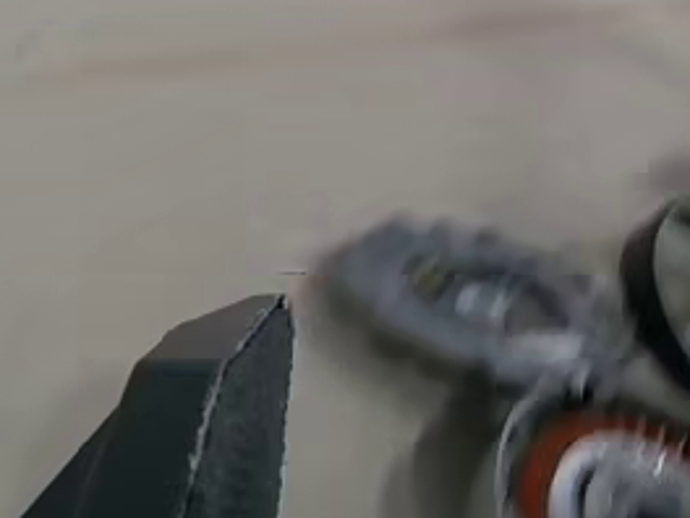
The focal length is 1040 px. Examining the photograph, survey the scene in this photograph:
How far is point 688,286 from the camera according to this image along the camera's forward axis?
308 mm

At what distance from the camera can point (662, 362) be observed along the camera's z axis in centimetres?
29.5

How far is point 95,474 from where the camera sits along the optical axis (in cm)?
7.2

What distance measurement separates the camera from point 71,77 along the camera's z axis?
0.32m

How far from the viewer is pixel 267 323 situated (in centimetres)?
9.5

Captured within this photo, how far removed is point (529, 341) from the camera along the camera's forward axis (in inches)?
10.98

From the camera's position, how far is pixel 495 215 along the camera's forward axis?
1.144ft

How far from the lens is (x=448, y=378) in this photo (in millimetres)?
277
